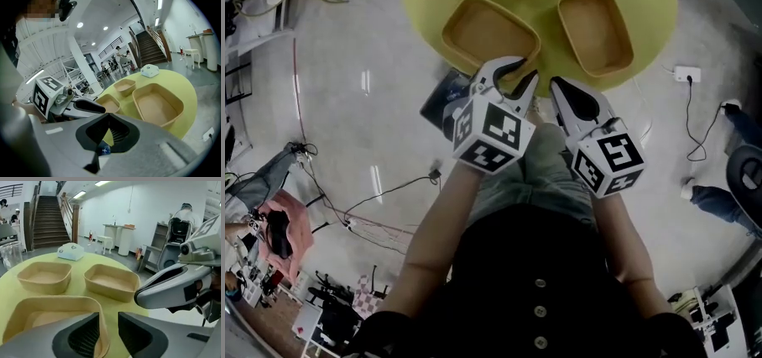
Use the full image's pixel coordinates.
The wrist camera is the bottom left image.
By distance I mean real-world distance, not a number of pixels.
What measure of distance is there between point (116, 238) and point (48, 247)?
2156 millimetres

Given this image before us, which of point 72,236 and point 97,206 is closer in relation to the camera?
point 72,236

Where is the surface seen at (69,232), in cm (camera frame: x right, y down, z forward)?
(-148.8, -135.3, 259.9)

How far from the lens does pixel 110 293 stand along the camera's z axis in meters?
0.201

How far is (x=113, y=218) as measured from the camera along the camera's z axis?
8.310ft

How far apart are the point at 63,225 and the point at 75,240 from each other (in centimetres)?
115.8

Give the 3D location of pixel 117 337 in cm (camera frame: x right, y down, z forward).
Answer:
(1.3, 13.2, 12.7)

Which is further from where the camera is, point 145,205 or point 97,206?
point 97,206

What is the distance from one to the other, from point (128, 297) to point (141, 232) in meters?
2.269

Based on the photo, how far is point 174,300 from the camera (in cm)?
7.4

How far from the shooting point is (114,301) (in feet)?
0.677

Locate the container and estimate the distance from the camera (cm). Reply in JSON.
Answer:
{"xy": [45, 313], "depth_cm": 13.2}

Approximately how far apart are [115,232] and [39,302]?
2.601 metres

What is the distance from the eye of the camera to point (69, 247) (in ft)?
1.248

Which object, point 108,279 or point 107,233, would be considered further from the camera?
point 107,233

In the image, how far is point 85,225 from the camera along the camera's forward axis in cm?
396.3

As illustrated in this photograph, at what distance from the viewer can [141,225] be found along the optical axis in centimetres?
196.7

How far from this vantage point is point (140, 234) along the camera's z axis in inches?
80.60
